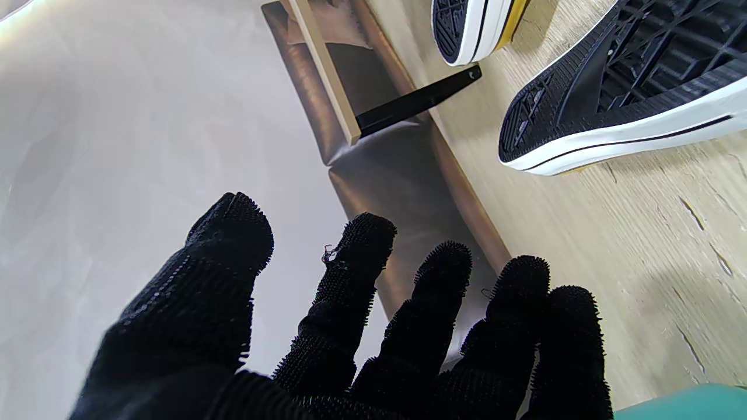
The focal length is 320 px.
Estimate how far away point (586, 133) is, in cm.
14.4
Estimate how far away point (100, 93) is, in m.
0.596
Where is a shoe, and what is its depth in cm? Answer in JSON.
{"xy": [473, 24], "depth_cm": 23.7}
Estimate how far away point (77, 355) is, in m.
0.508
